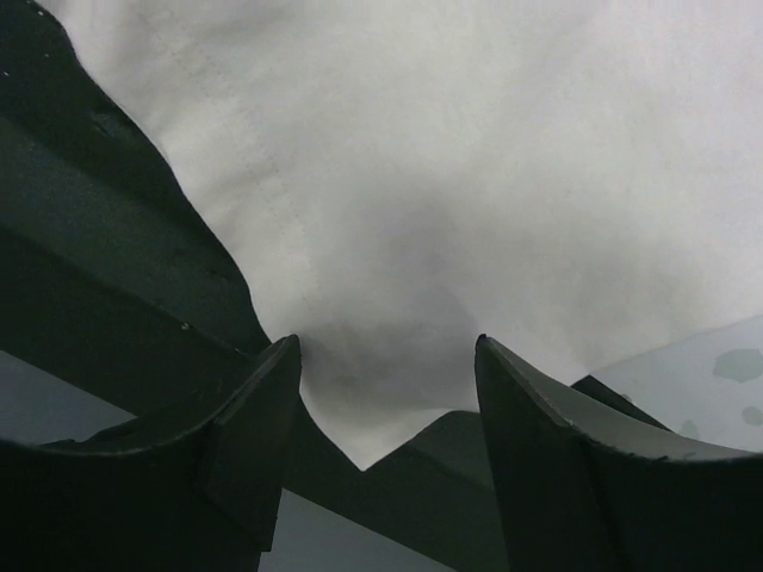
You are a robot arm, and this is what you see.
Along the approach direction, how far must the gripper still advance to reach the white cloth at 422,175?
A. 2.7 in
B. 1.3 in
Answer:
B. 1.3 in
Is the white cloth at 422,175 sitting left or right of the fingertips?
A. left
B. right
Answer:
B. right
